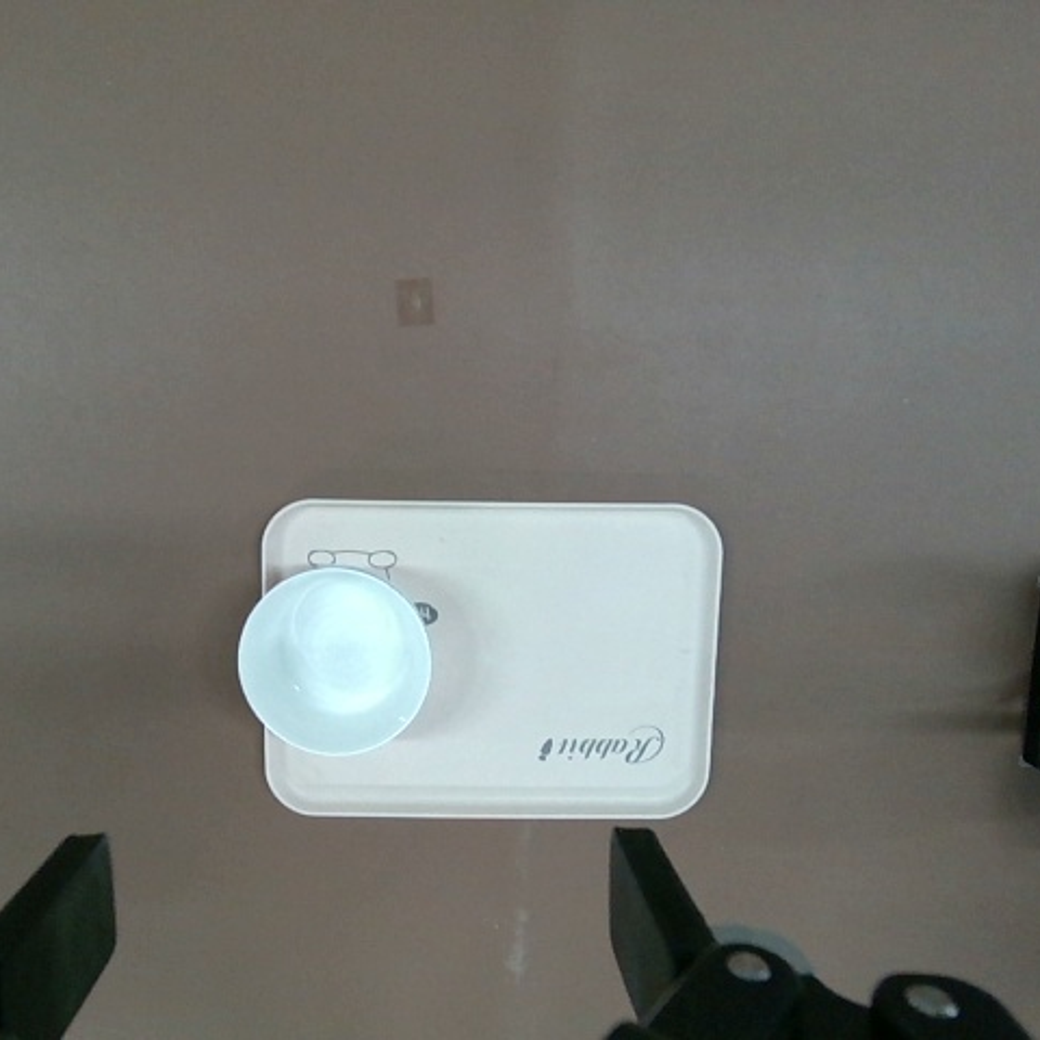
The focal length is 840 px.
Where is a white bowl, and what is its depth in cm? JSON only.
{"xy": [332, 644], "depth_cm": 55.9}
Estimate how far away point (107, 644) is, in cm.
57.6
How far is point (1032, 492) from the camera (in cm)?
56.0
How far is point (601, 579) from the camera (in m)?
0.567
